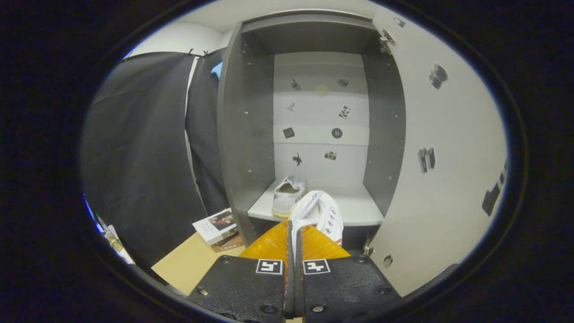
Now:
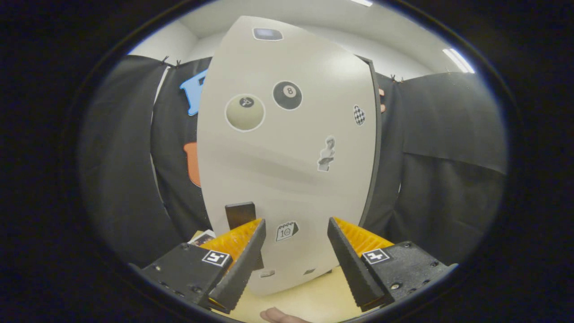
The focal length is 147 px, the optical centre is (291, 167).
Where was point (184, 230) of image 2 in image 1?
[211, 206]
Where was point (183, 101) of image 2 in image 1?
[215, 83]
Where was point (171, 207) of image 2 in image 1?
[202, 183]
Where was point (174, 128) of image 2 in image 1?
[208, 107]
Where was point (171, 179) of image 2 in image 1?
[203, 156]
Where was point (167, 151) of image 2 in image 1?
[200, 129]
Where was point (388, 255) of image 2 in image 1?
on the gripper
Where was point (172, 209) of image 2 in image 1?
[203, 185]
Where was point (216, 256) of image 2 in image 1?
on the gripper
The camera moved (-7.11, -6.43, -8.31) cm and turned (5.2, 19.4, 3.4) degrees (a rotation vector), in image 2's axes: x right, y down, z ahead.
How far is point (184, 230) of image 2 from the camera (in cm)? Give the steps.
Same point in image 1: (211, 206)
Lens distortion: too large to triangulate
Depth by eye ≈ 75.0 cm
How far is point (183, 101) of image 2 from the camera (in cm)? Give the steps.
Same point in image 1: (215, 83)
Lens distortion: too large to triangulate
Depth by eye ≈ 62.1 cm
